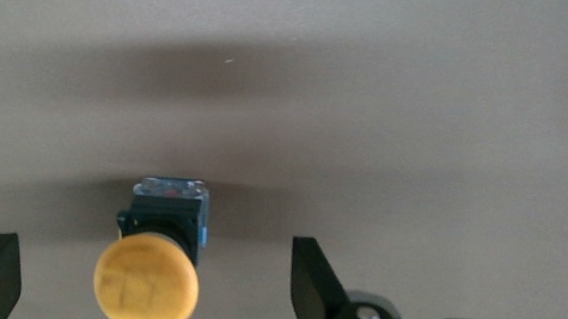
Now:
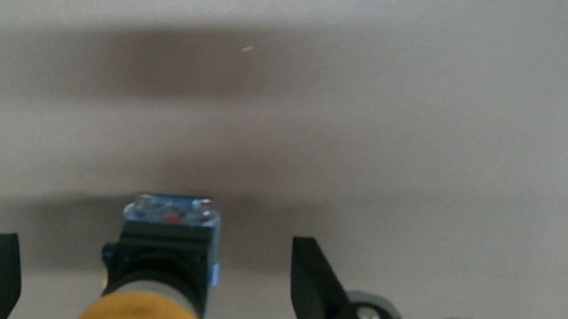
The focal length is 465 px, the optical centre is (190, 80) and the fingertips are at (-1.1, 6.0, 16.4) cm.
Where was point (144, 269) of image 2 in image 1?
[149, 226]
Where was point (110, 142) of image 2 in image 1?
[122, 136]
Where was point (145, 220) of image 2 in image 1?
[150, 195]
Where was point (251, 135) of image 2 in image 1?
[235, 129]
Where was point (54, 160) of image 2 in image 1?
[78, 150]
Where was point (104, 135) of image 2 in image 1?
[117, 130]
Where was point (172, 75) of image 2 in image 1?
[170, 83]
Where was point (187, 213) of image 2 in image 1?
[183, 190]
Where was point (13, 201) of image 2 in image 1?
[45, 183]
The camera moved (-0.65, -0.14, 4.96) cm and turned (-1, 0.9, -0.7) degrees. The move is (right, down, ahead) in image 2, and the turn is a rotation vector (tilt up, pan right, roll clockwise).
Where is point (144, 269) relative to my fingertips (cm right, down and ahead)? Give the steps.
Match in image 1: (149, 226)
Lens distortion: small
With the camera's turn undone = (149, 226) rotated by (1, -0.9, 0.7) degrees = (140, 217)
Shift in y = 217 - 269 = -52 px
Pixels from centre = 217 - 80 = 137 px
Depth = (focal length × move down - pixels from centre × move ahead) / shift = (465 × (-0.14) - 137 × 4.96) / (-52) = (-65.1 - 679.52) / (-52) = -744.62 / (-52) = 14.3 cm
Right of the camera = (x - centre x) × depth / focal length = (144 - 190) × 14.3 / 465 = -1.4 cm
Down from the camera = (y - centre y) × depth / focal length = (269 - 80) × 14.3 / 465 = 5.8 cm
Offset = (right, down, depth) - fingertips = (-1.4, 5.8, 14.3) - (-1.1, 6.0, 16.4) = (-0.3, -0.2, -2.1) cm
Is that point where the fingertips would close? yes
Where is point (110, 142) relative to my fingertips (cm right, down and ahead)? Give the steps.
Match in image 1: (122, 136)
Lens distortion: small
With the camera's turn undone = (122, 136) rotated by (1, -0.9, 0.7) degrees = (114, 127)
Shift in y = 127 - 142 = -15 px
Pixels from centre = 127 - 80 = 47 px
Depth = (focal length × move down - pixels from centre × move ahead) / shift = (465 × (-0.14) - 47 × 4.96) / (-15) = (-65.1 - 233.12) / (-15) = -298.22 / (-15) = 19.9 cm
Right of the camera = (x - centre x) × depth / focal length = (110 - 190) × 19.9 / 465 = -3.4 cm
Down from the camera = (y - centre y) × depth / focal length = (142 - 80) × 19.9 / 465 = 2.7 cm
Offset = (right, down, depth) - fingertips = (-3.4, 2.7, 19.9) - (-1.1, 6.0, 16.4) = (-2.3, -3.3, 3.5) cm
Is that point where the fingertips would close? no
